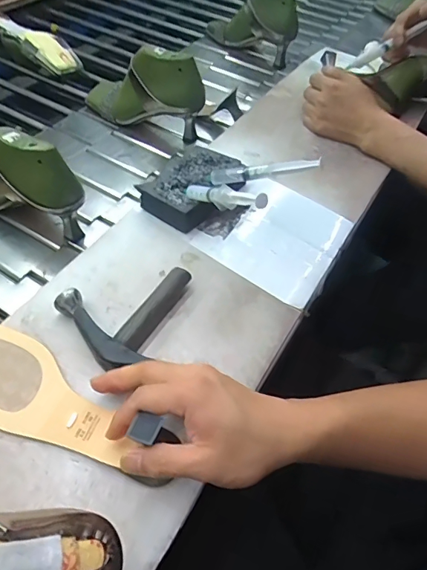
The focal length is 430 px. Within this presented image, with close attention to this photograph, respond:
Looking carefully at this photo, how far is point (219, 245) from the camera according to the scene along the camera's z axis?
0.526 m

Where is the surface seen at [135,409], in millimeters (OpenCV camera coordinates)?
(-60, 96, 337)

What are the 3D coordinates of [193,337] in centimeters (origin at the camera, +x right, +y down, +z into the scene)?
(-2.0, 5.3, 43.9)

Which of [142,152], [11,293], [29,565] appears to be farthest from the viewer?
[142,152]

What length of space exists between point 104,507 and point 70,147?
1.889 feet

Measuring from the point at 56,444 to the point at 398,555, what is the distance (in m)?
0.361

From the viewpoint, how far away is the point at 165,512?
13.60 inches

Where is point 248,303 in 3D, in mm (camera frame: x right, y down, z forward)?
(38, 20, 475)

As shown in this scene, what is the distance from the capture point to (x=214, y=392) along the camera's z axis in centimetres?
32.4

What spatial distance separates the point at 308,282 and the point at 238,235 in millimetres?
103

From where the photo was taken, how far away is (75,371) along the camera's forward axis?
41.2 centimetres

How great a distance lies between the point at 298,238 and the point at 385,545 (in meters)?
0.349

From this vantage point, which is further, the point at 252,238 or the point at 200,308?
the point at 252,238

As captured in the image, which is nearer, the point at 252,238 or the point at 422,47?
the point at 252,238

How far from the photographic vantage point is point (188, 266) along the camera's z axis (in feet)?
1.648

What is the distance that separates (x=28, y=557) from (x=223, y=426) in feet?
0.468

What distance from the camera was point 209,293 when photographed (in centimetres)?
48.3

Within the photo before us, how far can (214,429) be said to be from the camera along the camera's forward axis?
316 millimetres

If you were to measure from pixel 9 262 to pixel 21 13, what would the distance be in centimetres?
85.1

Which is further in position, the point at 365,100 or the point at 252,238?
the point at 365,100

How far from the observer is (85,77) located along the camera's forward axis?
0.881 meters

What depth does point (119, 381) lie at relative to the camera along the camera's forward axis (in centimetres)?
36.6

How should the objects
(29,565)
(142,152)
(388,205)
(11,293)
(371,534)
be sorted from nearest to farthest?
(29,565)
(371,534)
(11,293)
(388,205)
(142,152)
